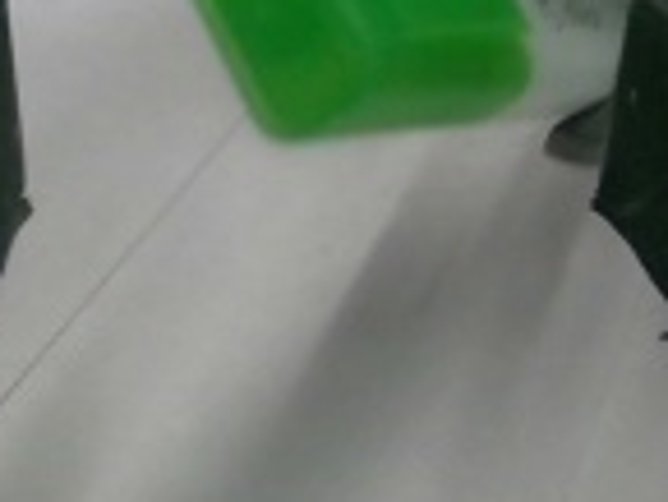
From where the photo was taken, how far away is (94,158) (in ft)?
0.621

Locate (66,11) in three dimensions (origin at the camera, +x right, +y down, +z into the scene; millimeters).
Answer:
(-56, -50, 203)

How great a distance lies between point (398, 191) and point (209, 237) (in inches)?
1.78

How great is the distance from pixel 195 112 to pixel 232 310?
4.4cm

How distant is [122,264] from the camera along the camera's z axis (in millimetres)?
181

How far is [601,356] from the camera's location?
21.5 centimetres

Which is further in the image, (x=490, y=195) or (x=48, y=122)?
(x=490, y=195)

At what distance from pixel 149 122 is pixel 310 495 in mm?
78

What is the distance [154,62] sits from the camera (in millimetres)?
205

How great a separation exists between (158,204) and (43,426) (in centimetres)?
4.8

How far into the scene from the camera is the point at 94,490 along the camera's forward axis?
0.162 meters

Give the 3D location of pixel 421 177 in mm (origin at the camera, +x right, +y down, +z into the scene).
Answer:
(18, -16, 219)

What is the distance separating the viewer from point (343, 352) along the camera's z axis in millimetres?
191

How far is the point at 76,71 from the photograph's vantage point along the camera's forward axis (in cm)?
19.6

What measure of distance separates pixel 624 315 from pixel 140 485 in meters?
0.113

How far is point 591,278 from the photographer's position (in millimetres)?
224

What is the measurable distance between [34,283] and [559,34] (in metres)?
0.099

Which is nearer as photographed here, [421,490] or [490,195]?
[421,490]

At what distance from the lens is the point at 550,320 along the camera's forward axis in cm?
21.4

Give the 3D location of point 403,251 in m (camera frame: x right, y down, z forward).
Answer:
(0.014, 0.000, 0.207)
